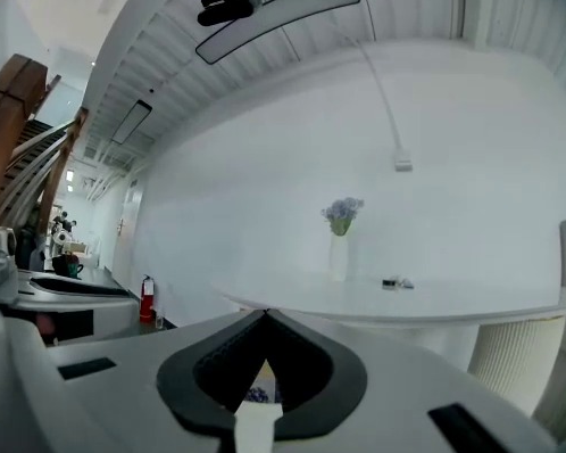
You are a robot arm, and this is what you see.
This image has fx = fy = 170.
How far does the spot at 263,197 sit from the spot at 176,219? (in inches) 39.8 inches.
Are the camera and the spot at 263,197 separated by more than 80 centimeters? Yes.
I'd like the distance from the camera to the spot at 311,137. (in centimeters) 101.1 centimeters.
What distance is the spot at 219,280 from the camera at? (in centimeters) 110.4 centimeters.
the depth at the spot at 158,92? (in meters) 1.499 meters.
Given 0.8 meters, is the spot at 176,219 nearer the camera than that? No.
